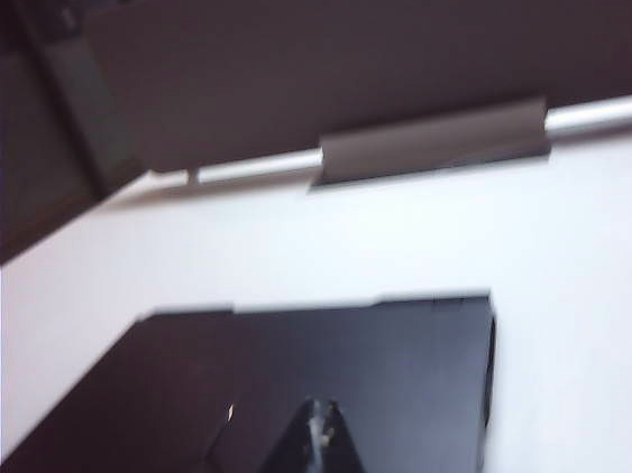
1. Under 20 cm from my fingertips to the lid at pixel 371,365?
No.
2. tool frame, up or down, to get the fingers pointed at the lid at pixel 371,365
Down.
